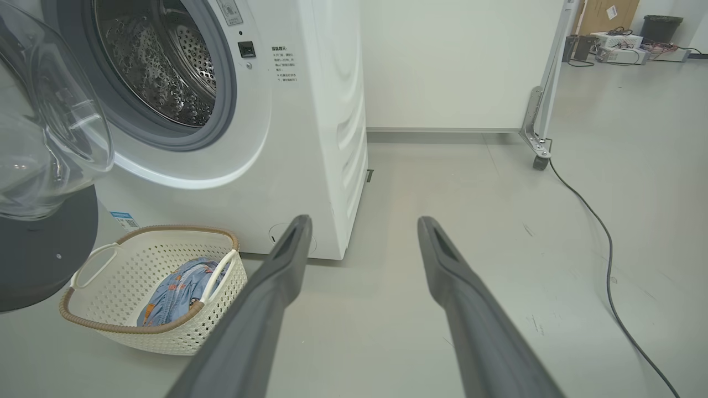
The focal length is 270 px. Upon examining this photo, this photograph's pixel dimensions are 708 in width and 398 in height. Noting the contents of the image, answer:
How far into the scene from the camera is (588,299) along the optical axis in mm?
522

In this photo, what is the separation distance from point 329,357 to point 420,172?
67.7 cm

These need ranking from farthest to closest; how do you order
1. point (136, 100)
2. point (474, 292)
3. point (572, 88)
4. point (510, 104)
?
point (572, 88), point (510, 104), point (136, 100), point (474, 292)

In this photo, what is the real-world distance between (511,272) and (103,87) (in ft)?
2.881

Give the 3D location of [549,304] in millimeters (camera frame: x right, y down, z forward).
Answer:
(390, 172, 523)

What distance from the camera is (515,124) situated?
0.959 m

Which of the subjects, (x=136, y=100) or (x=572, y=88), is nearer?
(x=136, y=100)

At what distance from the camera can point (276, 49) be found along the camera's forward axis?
0.361m

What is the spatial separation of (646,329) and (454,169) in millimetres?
637

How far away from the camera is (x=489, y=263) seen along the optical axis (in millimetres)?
614

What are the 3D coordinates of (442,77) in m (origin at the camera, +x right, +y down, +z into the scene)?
(0.299, -0.465, 0.892)

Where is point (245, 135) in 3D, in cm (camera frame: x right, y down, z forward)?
(-18.7, -14.4, 47.1)

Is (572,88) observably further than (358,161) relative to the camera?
Yes

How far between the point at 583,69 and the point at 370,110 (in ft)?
6.201

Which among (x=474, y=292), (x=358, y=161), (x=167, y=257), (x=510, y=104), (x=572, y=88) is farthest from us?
(x=572, y=88)

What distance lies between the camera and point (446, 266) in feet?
0.292

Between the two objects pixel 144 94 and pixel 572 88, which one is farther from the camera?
pixel 572 88

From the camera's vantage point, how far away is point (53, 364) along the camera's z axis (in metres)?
0.504

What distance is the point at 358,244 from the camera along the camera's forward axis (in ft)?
2.278

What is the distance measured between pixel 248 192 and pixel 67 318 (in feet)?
1.173

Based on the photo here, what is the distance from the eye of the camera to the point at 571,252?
0.617 m

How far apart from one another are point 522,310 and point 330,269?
1.335 feet

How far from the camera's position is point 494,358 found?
0.060 metres
